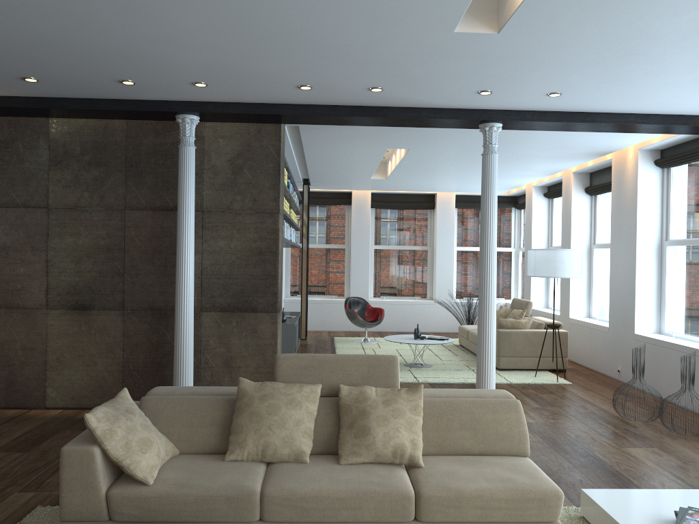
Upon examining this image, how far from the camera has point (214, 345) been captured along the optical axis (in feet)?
20.0

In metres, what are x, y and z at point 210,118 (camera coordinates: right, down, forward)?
(-1.35, -1.39, 5.87)

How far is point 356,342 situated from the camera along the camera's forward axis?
11073mm

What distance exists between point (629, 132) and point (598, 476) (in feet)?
11.6

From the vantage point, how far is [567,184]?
985 centimetres

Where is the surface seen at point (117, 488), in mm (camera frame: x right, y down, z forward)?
(-1169, 1145, 3054)

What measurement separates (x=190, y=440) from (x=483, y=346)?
10.6 ft

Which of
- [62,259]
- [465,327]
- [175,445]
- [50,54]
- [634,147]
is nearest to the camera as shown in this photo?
[175,445]

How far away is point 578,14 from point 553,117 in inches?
91.9

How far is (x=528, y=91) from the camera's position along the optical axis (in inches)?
201

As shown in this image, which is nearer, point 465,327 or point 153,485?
point 153,485

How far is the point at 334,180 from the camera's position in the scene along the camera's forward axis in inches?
440

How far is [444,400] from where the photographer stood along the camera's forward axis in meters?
3.77

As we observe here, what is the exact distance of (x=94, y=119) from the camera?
19.7 feet

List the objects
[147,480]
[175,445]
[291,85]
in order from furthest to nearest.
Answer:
1. [291,85]
2. [175,445]
3. [147,480]

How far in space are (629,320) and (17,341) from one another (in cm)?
711

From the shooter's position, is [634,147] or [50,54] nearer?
[50,54]

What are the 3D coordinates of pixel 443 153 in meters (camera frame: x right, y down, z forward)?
(1.26, -1.46, 8.13)

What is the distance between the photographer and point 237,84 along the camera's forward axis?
5.06 m

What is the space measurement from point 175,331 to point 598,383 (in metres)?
5.35

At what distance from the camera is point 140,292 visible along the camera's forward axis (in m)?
6.05

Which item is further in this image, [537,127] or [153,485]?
[537,127]

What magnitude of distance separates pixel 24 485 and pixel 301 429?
6.71 feet
